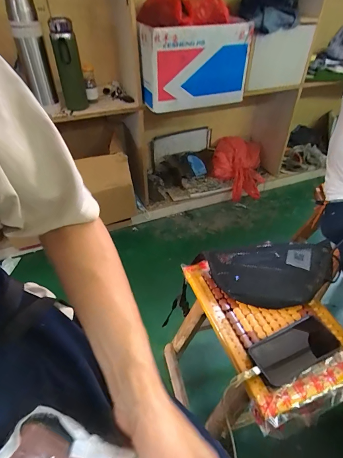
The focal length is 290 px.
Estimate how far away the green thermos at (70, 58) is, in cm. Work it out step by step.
Edges: (58, 16), (79, 110)
Physical size across the line of sight ~ 33.4 cm
Apparent size = sqrt((79 - 58)**2 + (110 - 16)**2) = 96 px
Depth = focal length * physical size / apparent size = 290 * 33.4 / 96 = 100.9 cm
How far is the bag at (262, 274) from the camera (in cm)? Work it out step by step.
Edges: (192, 264), (333, 259)
Physical size across the line of sight ~ 32.0 cm
Apparent size = sqrt((333 - 192)**2 + (264 - 259)**2) = 141 px
Depth = focal length * physical size / apparent size = 290 * 32.0 / 141 = 65.8 cm
